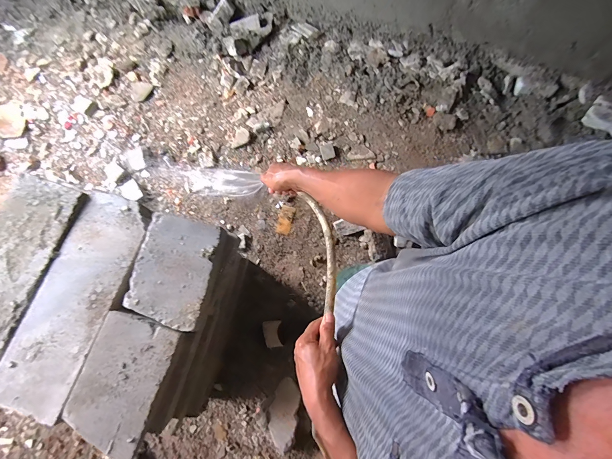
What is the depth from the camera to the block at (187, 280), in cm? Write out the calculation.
Edge pixels: (199, 221), (156, 321)
True size across the view ≈ 32.0 cm
Size in pixels = √((199 − 156)² + (321 − 221)²) = 109 px
Focal length ≈ 290 px
Distance = focal length × true size ÷ size in pixels = 290 × 32.0 ÷ 109 = 85.1 cm
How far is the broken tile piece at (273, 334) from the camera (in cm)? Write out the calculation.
Edge pixels: (272, 320), (272, 348)
True size across the view ≈ 12.0 cm
Size in pixels = 348 − 320 = 28 px
Distance = focal length × true size ÷ size in pixels = 290 × 12.0 ÷ 28 = 124.3 cm
